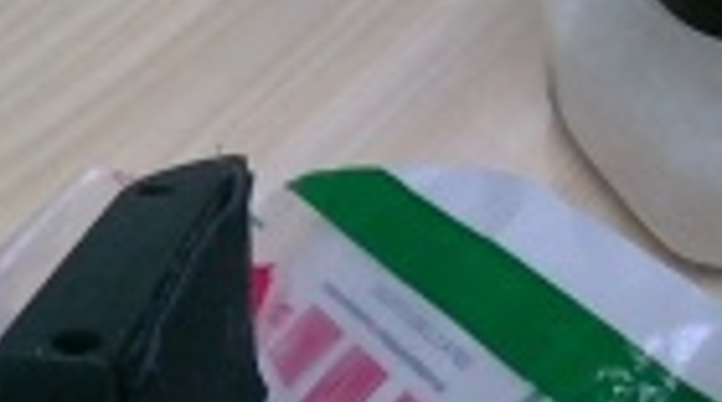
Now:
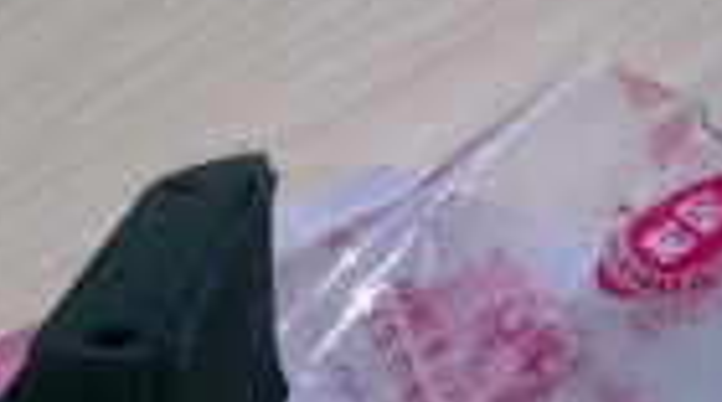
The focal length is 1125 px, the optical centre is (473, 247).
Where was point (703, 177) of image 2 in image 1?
hidden
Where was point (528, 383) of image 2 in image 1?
out of view
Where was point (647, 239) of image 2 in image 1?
hidden
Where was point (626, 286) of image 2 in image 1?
out of view
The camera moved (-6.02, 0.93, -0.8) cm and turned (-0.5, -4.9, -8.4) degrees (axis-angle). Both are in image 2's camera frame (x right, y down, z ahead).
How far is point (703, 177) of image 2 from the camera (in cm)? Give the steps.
Same point in image 1: hidden, so can't triangulate
Depth by eye ≈ 18.5 cm
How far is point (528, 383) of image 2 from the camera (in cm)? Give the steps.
Same point in image 1: out of view, so can't triangulate
Depth by eye ≈ 17.3 cm
